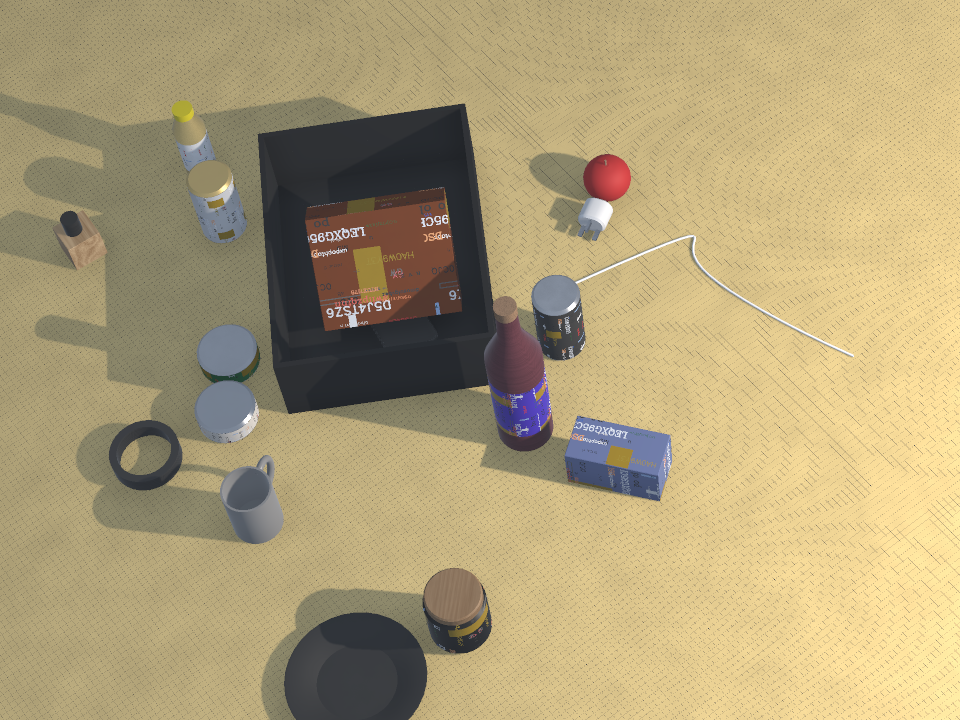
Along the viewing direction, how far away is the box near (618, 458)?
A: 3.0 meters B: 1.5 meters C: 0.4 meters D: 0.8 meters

A

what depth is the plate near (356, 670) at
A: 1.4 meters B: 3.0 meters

B

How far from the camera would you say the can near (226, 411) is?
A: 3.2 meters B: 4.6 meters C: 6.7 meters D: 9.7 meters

A

